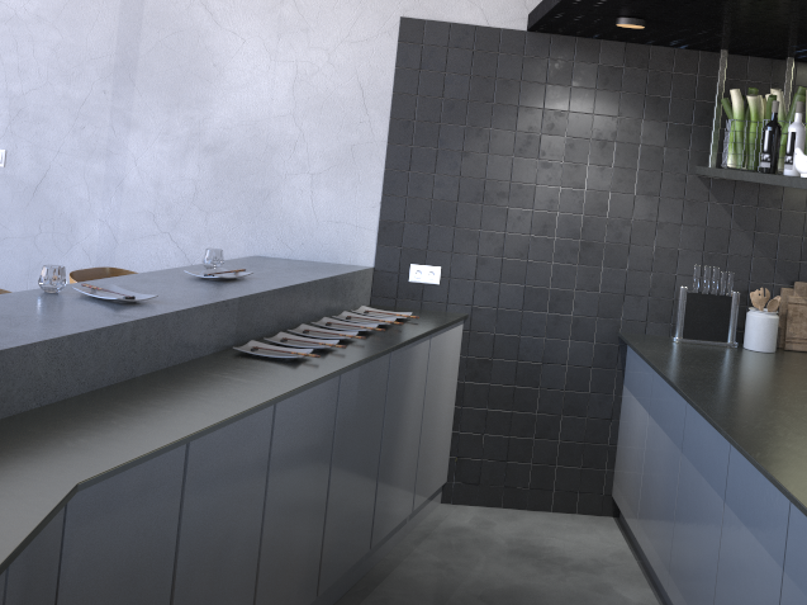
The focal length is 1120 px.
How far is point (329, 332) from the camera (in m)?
4.396
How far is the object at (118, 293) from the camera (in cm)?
377.4
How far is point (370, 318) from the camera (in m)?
4.821
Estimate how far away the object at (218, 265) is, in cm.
454.5
